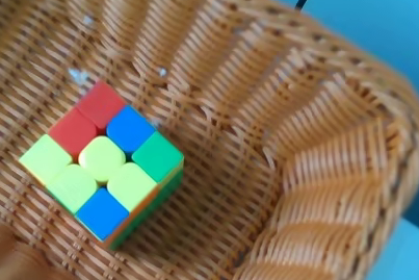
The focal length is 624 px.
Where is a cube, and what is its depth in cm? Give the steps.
Pixel: (102, 158)
Edges: (65, 206), (148, 122)
Span in the image = sqrt((148 - 65)**2 + (206 - 122)**2) = 118 px
Real span ~ 5.7 cm
Depth = focal length * real span / span in the image = 624 * 5.7 / 118 = 30.1 cm
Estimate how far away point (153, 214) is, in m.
0.359
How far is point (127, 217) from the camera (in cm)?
29.9
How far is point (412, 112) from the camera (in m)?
0.286
